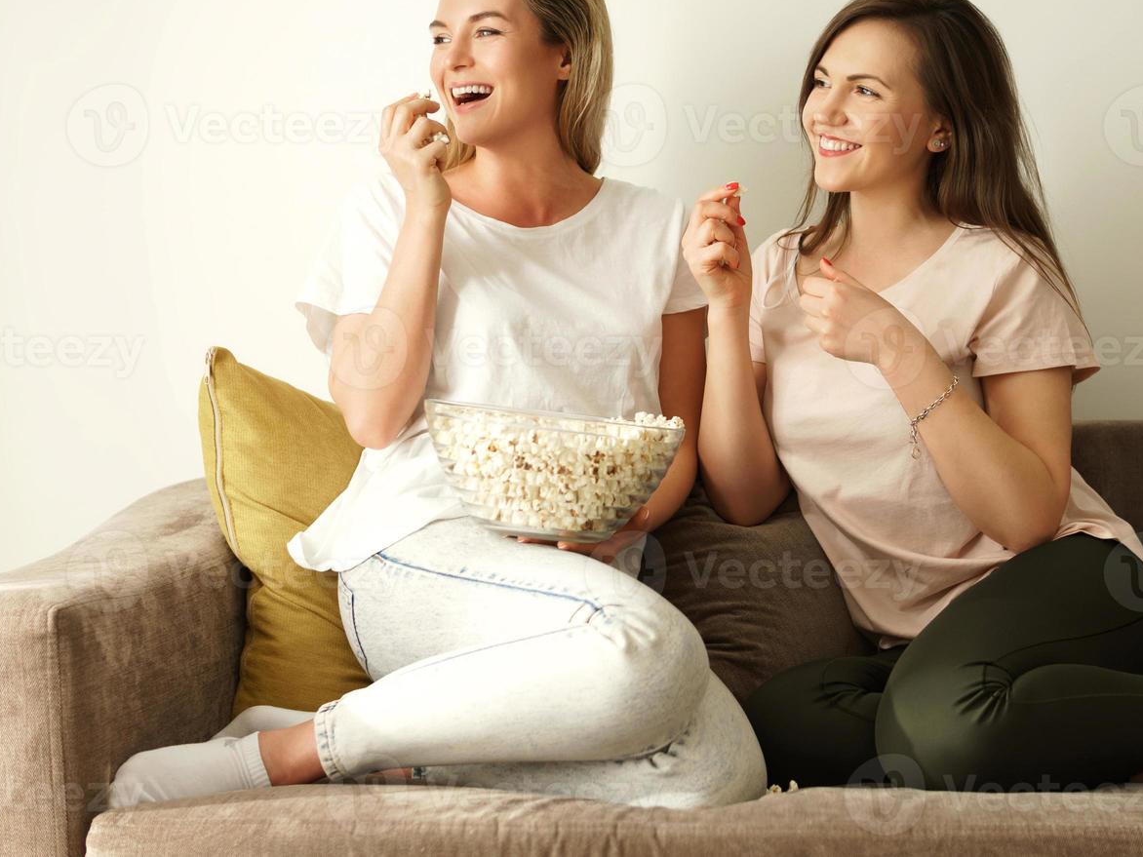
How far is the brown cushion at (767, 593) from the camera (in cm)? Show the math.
Edge pixels: (695, 487), (793, 668)
Physical span ≈ 27.1 cm
Span in pixels = √((793 − 695)² + (668 − 487)²) = 206 px
Focal length ≈ 1230 px
Distance = focal length × physical span / span in pixels = 1230 × 27.1 / 206 = 161.8 cm
